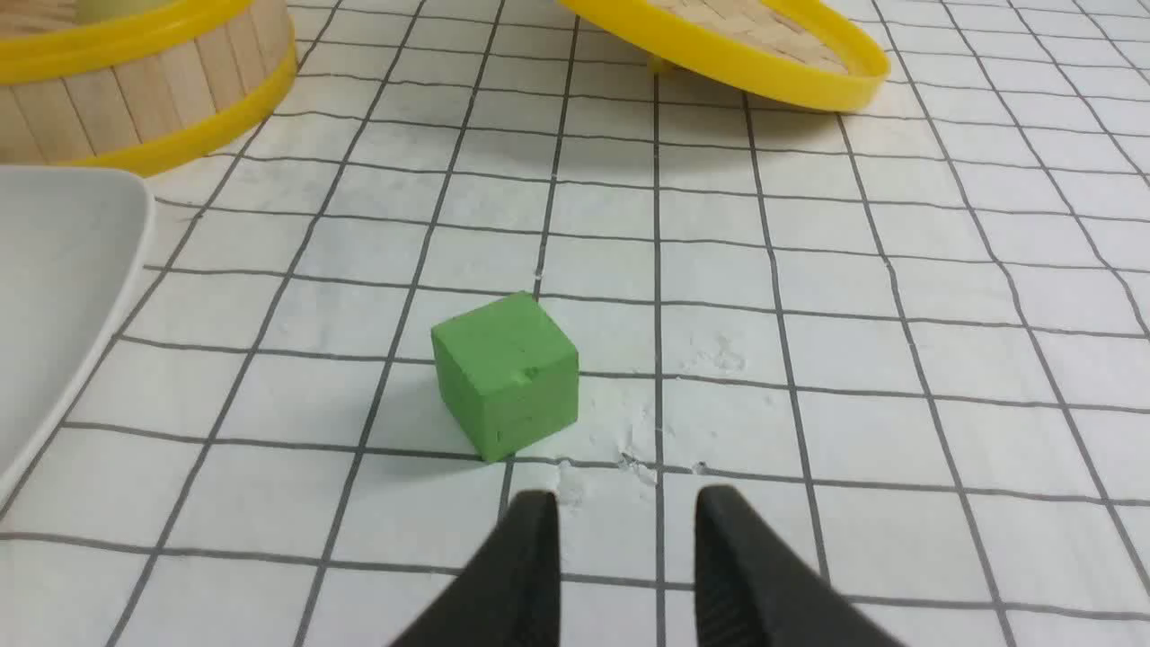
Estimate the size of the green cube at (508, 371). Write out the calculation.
Physical span ≈ 4.6 cm
Edges: (477, 309), (541, 438)
Apparent span = √((541 − 477)² + (438 − 309)²) = 144 px
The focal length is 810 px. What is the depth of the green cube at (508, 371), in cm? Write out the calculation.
Depth = focal length × physical span ÷ apparent span = 810 × 4.6 ÷ 144 = 25.9 cm
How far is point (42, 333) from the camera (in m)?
0.282
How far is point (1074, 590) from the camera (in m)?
0.238
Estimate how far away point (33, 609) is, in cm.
21.9
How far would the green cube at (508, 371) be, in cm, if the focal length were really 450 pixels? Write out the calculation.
Depth = focal length × physical span ÷ apparent span = 450 × 4.6 ÷ 144 = 14.4 cm
